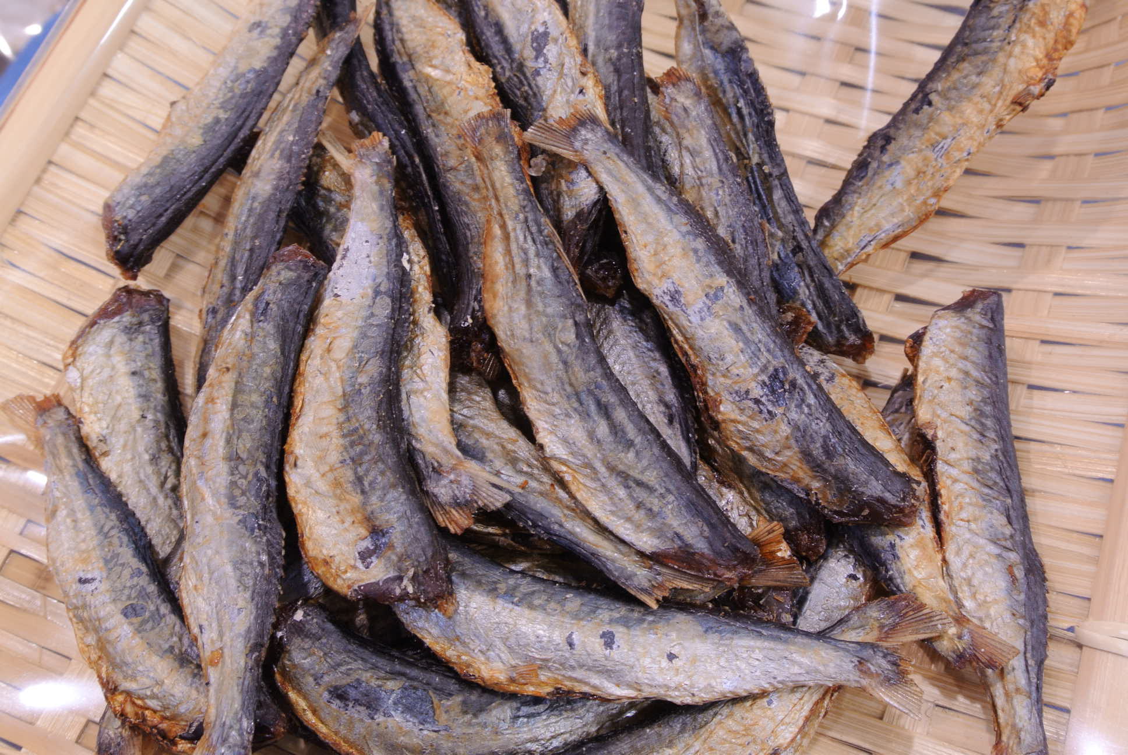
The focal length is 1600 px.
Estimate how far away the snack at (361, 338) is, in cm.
34.1
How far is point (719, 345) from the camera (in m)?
0.391
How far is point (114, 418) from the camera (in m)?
0.396
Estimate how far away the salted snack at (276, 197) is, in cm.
43.0
